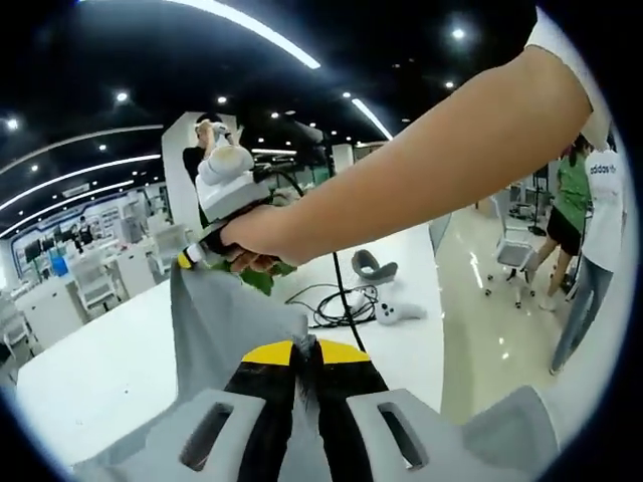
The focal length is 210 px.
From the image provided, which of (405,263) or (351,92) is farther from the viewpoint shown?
(351,92)

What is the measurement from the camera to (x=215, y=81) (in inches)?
89.51

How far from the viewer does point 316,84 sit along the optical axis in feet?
9.937

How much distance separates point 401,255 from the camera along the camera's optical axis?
2.950 ft

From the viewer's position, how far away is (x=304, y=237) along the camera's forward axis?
17.7cm

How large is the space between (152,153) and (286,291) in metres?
5.347

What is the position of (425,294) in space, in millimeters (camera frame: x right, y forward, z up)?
(339, 581, -156)

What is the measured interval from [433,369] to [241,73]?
3.680 meters

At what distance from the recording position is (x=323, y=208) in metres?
0.161

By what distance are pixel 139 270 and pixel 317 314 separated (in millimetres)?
2547

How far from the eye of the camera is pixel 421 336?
422 millimetres

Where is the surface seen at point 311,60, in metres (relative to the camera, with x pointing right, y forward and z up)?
(-0.044, 1.958, 2.329)

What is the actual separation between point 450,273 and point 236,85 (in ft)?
13.753

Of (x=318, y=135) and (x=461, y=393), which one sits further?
(x=318, y=135)

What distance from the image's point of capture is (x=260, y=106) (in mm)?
3442

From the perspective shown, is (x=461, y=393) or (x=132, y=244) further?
(x=132, y=244)

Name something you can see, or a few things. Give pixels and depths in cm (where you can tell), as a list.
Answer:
- white game controller (400, 313): 48.3 cm
- white table (89, 383)

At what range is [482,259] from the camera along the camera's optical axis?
2408mm
